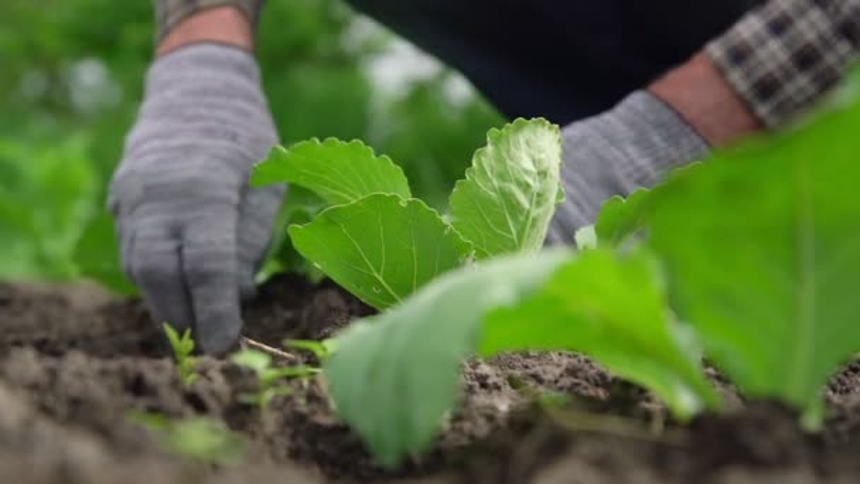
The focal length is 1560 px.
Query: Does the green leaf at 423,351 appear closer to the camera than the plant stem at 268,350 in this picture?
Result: Yes
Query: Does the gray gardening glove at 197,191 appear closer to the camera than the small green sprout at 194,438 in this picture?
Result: No
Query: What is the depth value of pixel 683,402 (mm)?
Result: Close to 497 mm.
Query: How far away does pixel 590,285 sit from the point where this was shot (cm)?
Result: It's about 46.6 cm away.
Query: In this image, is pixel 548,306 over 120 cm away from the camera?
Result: No
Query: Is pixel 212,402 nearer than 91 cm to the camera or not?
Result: Yes
